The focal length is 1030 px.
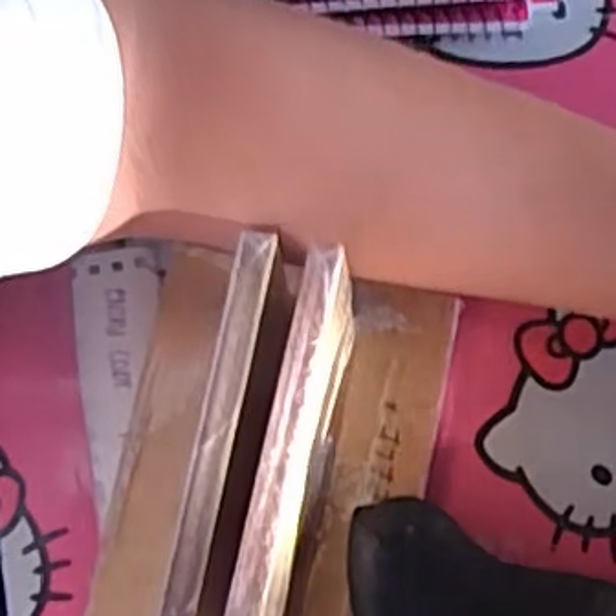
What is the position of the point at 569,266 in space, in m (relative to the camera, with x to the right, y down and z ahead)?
(0.080, -0.012, 0.317)

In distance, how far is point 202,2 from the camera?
1.003 feet

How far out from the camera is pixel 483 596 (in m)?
0.320

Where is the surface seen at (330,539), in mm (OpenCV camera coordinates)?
(8, 78, 340)

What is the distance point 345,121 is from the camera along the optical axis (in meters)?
0.301

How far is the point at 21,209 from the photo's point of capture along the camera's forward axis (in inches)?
11.52

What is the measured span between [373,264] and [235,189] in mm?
49

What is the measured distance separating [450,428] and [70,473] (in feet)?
0.575

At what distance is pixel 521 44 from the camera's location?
40.8 centimetres

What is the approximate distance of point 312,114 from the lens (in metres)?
0.301

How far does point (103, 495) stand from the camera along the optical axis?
360 mm

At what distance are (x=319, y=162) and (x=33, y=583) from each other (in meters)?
0.176

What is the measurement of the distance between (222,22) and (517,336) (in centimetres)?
14.8

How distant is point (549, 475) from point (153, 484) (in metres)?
0.138

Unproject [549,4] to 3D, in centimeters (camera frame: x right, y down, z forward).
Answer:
(9.3, -11.4, 41.0)

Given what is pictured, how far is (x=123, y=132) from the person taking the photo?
294mm

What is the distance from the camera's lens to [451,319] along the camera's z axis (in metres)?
0.366
